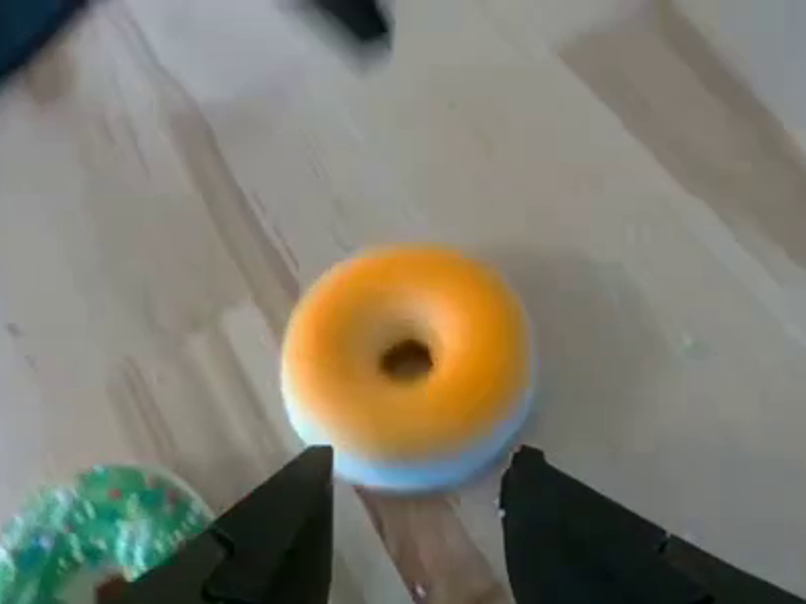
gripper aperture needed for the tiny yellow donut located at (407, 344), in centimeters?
4.6 centimeters.
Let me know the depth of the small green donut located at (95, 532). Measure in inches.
4.7 inches.
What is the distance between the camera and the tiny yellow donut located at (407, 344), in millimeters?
128 millimeters.
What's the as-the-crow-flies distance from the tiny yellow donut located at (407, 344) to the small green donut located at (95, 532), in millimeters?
68 millimeters.
